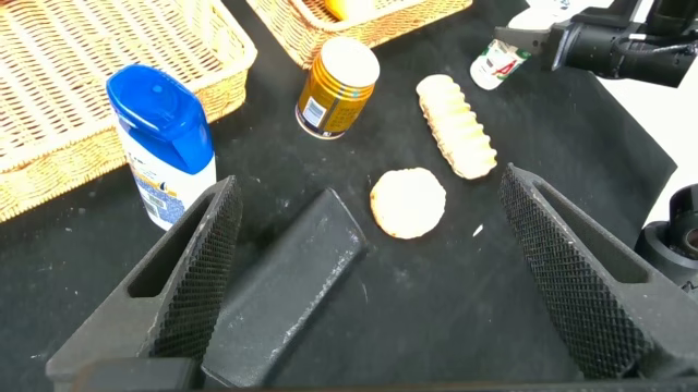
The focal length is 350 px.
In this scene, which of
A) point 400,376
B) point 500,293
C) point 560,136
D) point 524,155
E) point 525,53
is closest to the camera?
point 400,376

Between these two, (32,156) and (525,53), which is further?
(525,53)

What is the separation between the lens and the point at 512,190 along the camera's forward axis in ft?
0.394

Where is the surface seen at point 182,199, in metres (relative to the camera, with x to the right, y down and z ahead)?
(-0.102, 0.003, 0.225)

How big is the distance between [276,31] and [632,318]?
17.02 inches

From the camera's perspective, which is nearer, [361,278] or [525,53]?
[361,278]

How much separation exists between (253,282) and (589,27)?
1.522 feet

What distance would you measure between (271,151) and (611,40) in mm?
402

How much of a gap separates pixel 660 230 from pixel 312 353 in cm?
53.8

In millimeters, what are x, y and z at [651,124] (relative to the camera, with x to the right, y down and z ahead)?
(588, -133, 662)

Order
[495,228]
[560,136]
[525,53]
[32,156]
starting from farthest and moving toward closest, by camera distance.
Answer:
1. [560,136]
2. [525,53]
3. [495,228]
4. [32,156]

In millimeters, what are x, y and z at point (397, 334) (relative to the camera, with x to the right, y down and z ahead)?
(53, 135, 338)

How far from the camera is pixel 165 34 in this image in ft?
1.197

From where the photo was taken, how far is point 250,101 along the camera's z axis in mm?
379

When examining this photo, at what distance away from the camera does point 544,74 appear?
1.996 feet

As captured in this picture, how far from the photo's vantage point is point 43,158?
0.235 m

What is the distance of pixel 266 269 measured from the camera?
28.3cm

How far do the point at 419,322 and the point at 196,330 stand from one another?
304 millimetres

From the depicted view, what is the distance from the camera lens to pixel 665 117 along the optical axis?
25.44 inches

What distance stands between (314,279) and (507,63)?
408mm

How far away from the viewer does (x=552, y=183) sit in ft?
1.663

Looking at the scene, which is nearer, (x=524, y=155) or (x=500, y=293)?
(x=500, y=293)

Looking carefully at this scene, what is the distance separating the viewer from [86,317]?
0.845ft
